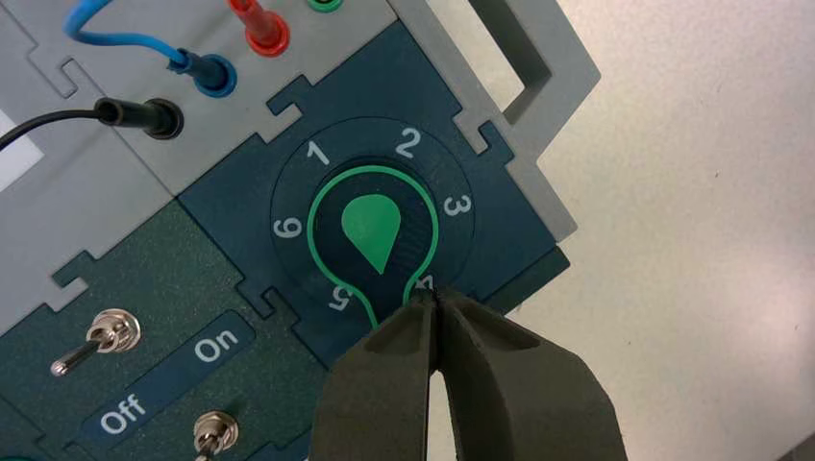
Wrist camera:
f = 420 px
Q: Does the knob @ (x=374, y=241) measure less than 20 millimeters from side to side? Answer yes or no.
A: No
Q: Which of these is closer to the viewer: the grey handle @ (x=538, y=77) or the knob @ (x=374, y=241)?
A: The knob
